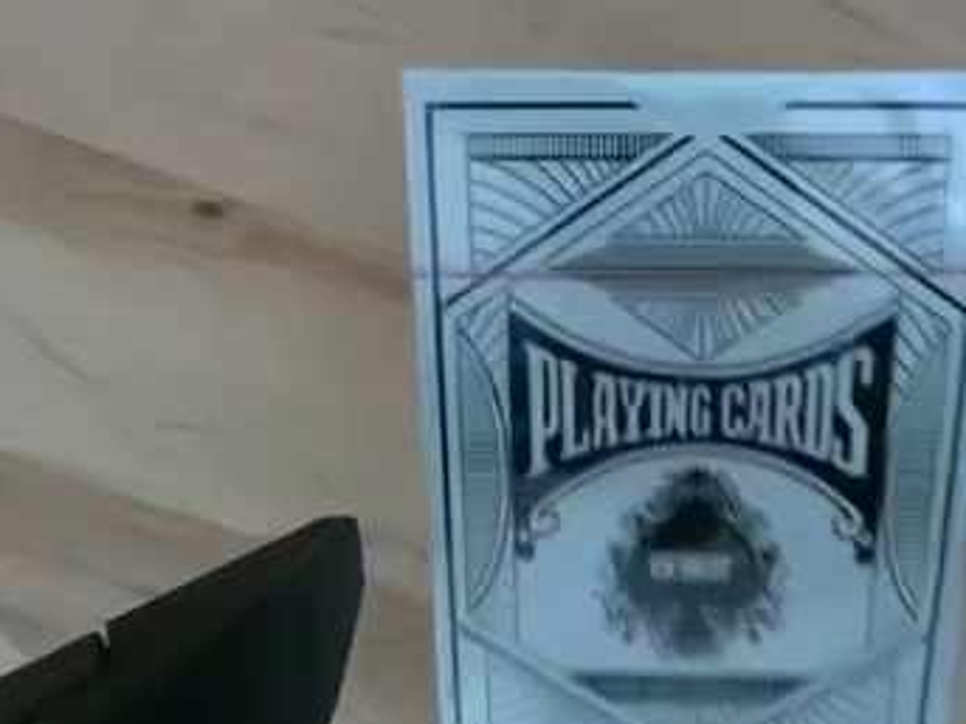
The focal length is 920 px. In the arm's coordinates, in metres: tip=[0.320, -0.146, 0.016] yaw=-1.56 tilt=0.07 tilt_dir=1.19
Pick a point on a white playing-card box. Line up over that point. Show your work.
White playing-card box: pixel (711, 429)
Going straight down, the gripper lands at: (674, 539)
Offset right in the picture ≈ 0.004 m
Offset up in the picture ≈ 0.014 m
Picture right, in the arm's axes = (cos(yaw), sin(yaw)) = (cos(-1.56), sin(-1.56)) = (0.011, -1.000)
Picture up, in the arm's axes = (-sin(yaw), cos(yaw)) = (1.000, 0.011)
Move = offset right * picture right + offset up * picture up = 0.004 * (0.011, -1.000) + 0.014 * (1.000, 0.011) = (0.014, -0.004) m
Goal = tip + move = (0.320, -0.146) + (0.014, -0.004) = (0.334, -0.150) m
Length of the move = sqrt(0.014^2 + (-0.004)^2) = 0.015 m
Already lined up (within 0.02 m)? 0.015 < 0.02, so yes
